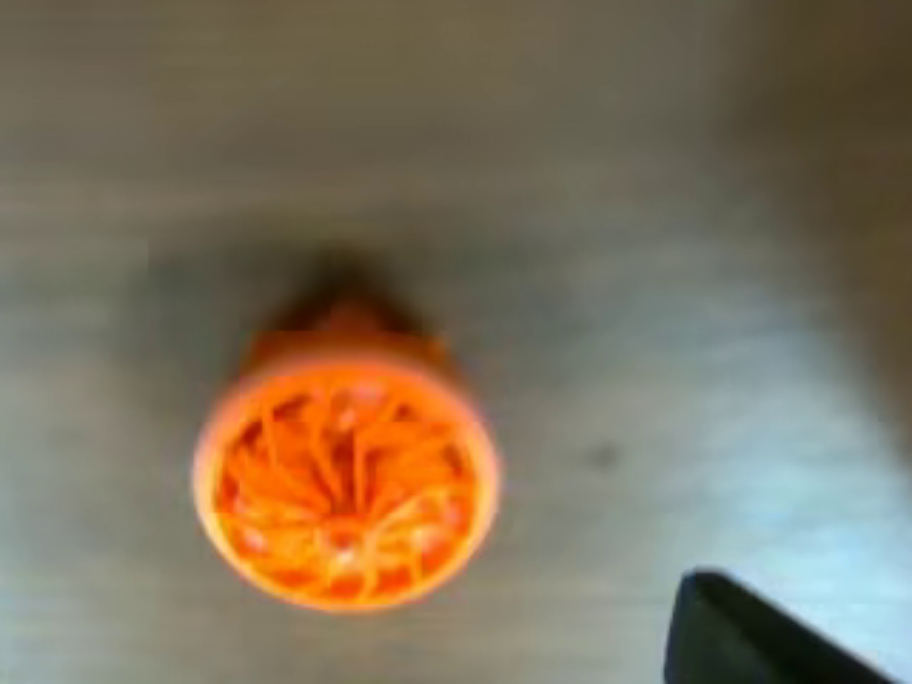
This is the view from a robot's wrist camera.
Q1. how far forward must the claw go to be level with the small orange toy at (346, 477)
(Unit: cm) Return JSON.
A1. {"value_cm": 5.1}

